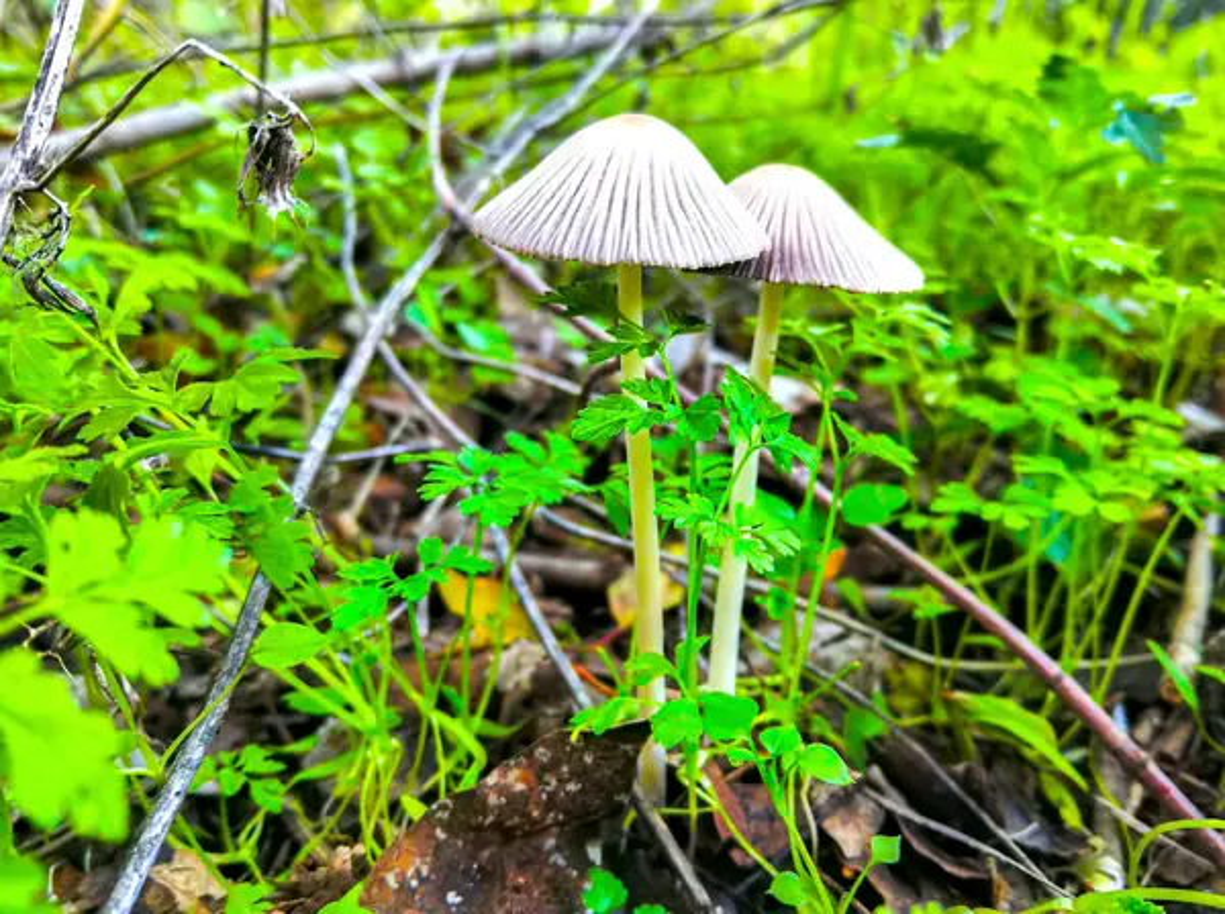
Q: How far is the tall mushroom located at (627, 231) from me, looking through this camera? In millimetres, please. Reply in plain English.
A: It's roughly 166 millimetres from the lens.
Q: Which object lies further away from the lens, the spot at (272, 519) or the spot at (133, 586)? Reply in plain English.
A: The spot at (272, 519).
Q: i need the depth for the bare branch located at (148, 80)
In millimetres, please. Reply in plain English.
A: 173 millimetres, roughly.
Q: Is the spot at (192, 672) at less than 100 millimetres from the camera?
A: nope
Q: depth of the spot at (595, 743)
In millimetres, please. Reply in plain English.
A: Its depth is about 192 millimetres.
